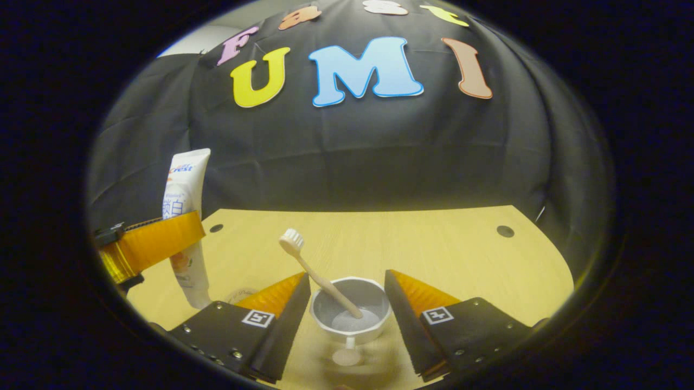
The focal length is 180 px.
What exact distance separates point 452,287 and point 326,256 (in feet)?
0.80

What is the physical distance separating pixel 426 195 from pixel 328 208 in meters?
0.35

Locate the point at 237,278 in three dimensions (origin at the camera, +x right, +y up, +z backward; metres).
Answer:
(-0.211, -0.171, -0.252)

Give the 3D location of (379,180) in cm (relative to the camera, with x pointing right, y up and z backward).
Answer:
(10.2, 7.2, -55.2)

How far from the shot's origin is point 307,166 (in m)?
0.59

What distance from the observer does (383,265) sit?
28.8cm

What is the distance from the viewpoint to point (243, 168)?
0.66 meters

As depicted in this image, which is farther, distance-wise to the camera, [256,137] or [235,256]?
[256,137]

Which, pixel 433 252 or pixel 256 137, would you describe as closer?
pixel 433 252

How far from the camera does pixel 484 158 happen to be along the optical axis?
428mm

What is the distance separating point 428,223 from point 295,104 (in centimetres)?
60.0

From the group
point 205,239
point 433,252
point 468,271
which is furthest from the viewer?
point 205,239

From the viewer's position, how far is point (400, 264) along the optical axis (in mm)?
284

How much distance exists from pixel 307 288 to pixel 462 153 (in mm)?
568

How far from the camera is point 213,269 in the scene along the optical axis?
26.5cm

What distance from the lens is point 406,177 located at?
1.727 feet

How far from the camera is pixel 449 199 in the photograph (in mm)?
519

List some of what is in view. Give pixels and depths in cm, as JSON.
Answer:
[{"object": "round coaster", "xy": [241, 294], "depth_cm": 21.1}]
